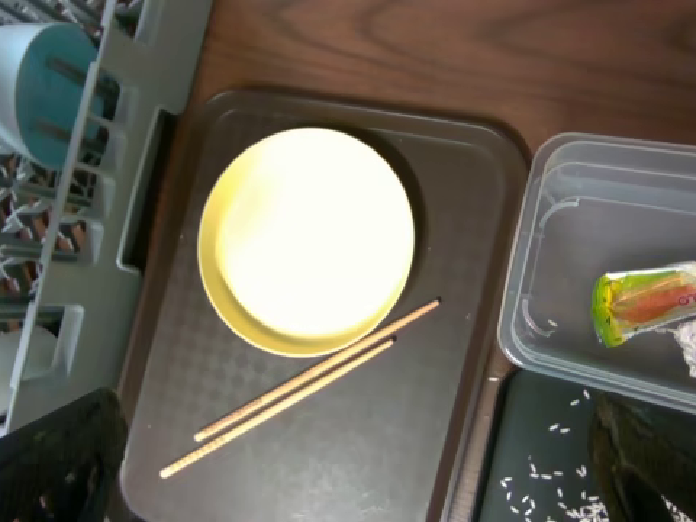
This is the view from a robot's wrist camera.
In camera coordinates, the spot at [667, 232] has a depth of 32.9 cm.
The z-distance from the camera to the spot at [222, 474] is 40.4 cm.
The range from the camera to the spot at [622, 166] is 33.6 cm.
The spot at [70, 448] appears at a camera distance of 7.3 cm.
The spot at [64, 122] is at a depth of 37.9 cm.
Of the spot at [271, 473] and the spot at [64, 428], the more distant from the viewpoint is the spot at [271, 473].
The distance from the spot at [70, 448] to the spot at [222, 474] is 37.1 cm.
